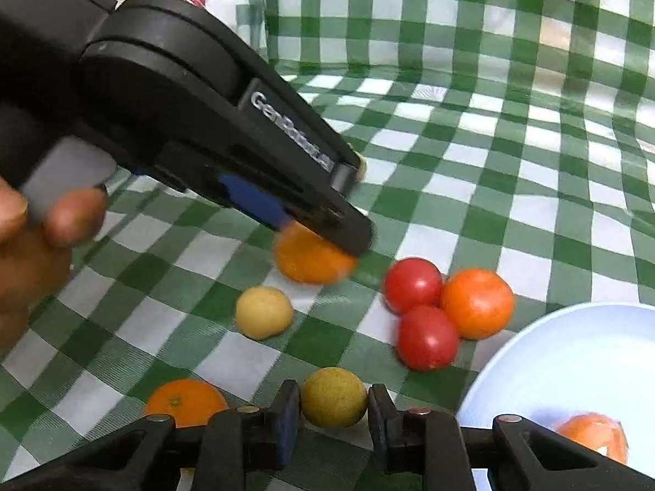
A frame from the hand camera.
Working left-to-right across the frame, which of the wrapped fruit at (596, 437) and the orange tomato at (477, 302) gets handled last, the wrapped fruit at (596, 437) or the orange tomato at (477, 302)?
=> the wrapped fruit
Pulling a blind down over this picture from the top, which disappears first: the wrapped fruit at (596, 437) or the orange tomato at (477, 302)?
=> the orange tomato
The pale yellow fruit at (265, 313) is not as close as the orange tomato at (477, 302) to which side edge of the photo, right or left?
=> right
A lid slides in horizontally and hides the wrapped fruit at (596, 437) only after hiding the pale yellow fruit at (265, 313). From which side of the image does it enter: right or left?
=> left
